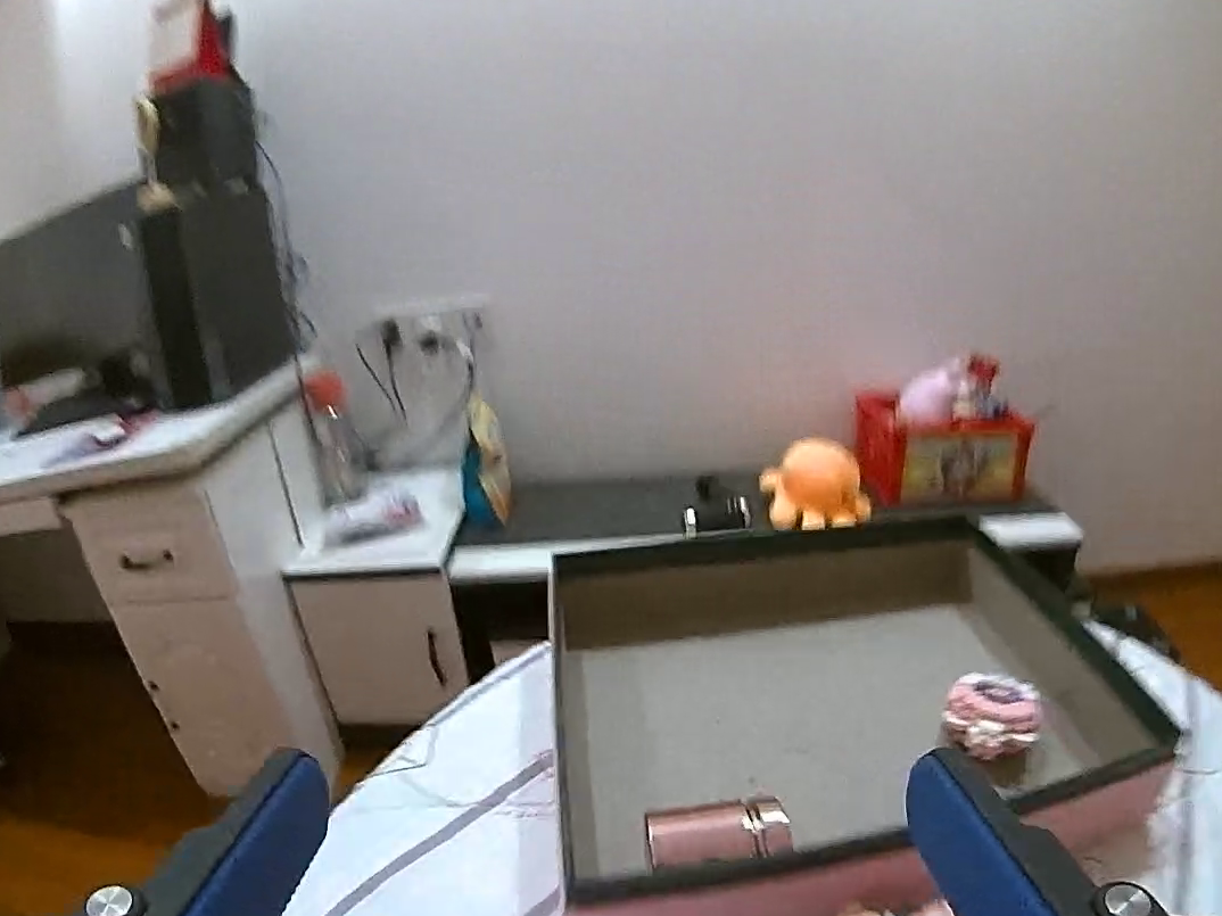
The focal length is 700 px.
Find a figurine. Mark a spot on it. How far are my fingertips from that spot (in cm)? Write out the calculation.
Where the fingertips would meet: pixel (609, 734), depth ≈ 13.1 cm
Figurine: pixel (814, 487), depth ≈ 116.5 cm
Forward = object depth - fingertip depth = 116.5 - 13.1 = 103.4 cm
Right of the fingertips ≈ 34.8 cm
Down from the fingertips ≈ -14.4 cm
Straight-line distance = √(forward² + right² + down²) = √(103.4² + 34.8² + (-14.4)²) = 110.0 cm
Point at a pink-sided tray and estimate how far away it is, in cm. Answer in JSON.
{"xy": [789, 667], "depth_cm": 39.8}
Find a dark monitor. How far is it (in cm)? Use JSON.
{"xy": [68, 303], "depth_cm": 107.7}
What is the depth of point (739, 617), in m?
0.433
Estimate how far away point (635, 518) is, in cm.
127.3
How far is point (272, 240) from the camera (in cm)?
114.2
